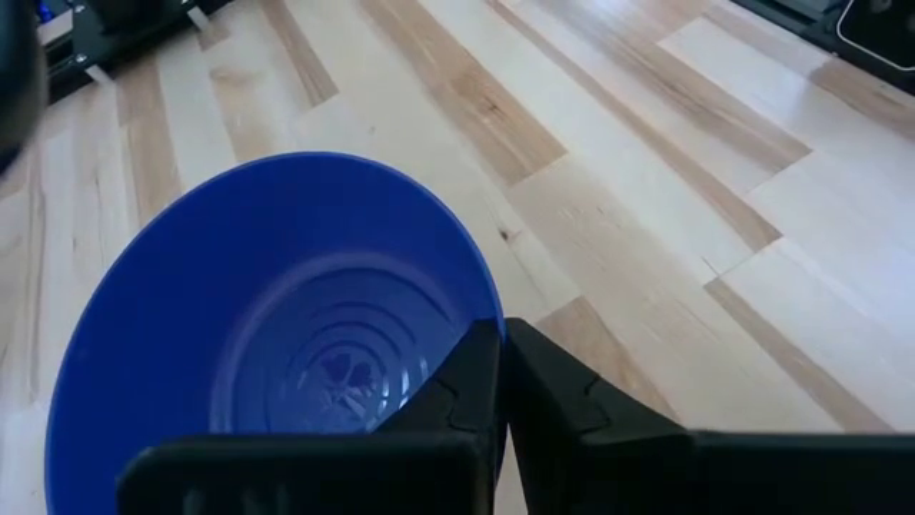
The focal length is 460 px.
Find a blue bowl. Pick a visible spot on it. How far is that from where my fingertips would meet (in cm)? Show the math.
Where the fingertips would meet: pixel (503, 342), depth ~ 11.0 cm
Blue bowl: pixel (288, 302), depth ~ 16.0 cm
Forward = object depth - fingertip depth = 16.0 - 11.0 = 5.0 cm
Right of the fingertips ~ -7.0 cm
Down from the fingertips ~ -0.5 cm
Straight-line distance = sqrt(forward**2 + right**2 + down**2) = sqrt(5.0**2 + (-7.0)**2 + (-0.5)**2) = 8.6 cm
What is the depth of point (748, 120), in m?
0.235
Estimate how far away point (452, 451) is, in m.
0.035
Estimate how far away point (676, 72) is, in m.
0.262
